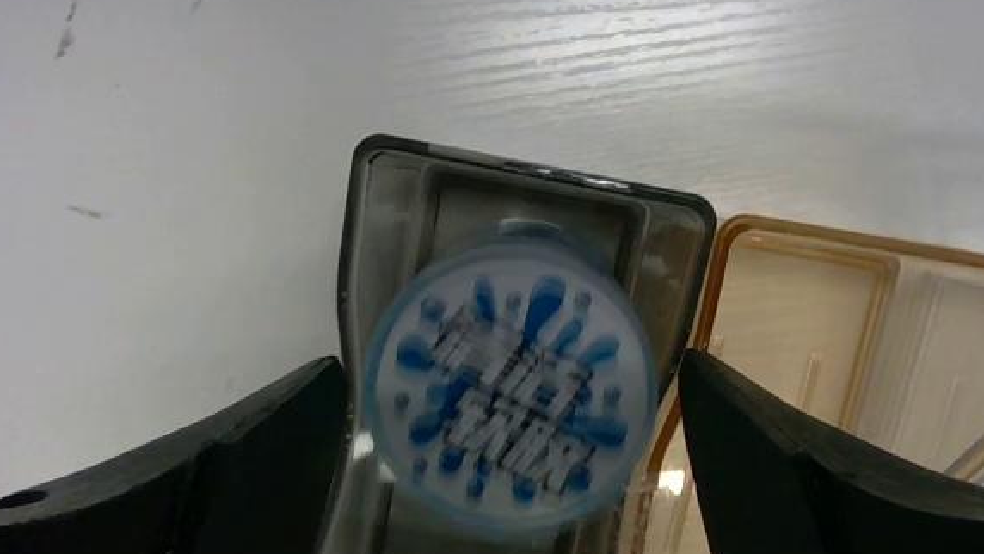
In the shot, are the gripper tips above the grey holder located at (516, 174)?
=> No.
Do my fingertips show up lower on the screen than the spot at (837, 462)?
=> No.
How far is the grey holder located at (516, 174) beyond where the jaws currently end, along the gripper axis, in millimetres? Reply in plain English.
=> That'd be 31 millimeters.
